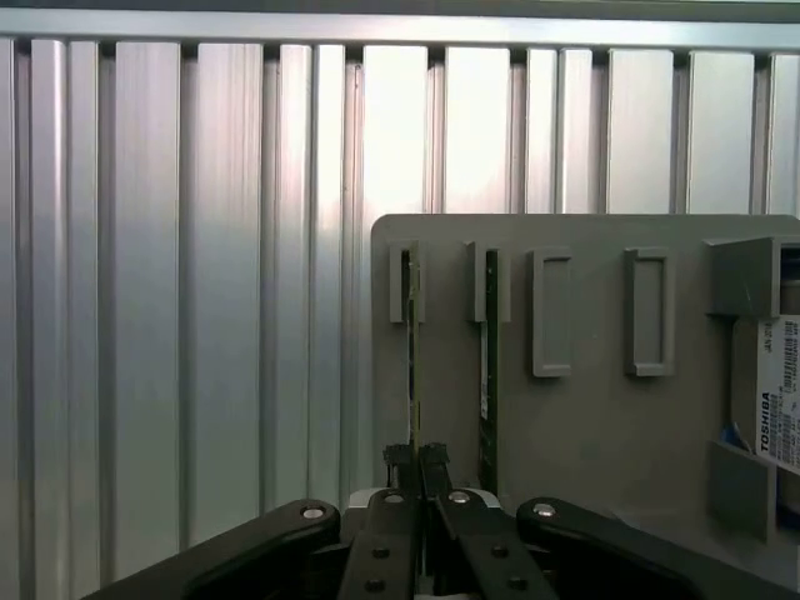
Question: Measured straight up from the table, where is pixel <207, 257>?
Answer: 0.000 meters

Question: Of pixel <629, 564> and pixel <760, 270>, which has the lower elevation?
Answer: pixel <760, 270>

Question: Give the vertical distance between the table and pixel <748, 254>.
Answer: 0.033 meters

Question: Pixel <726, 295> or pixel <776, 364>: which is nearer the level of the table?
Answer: pixel <726, 295>

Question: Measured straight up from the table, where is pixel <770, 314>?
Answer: 0.044 meters

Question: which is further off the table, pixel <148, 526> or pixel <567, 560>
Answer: pixel <567, 560>

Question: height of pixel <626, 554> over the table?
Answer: 0.156 meters

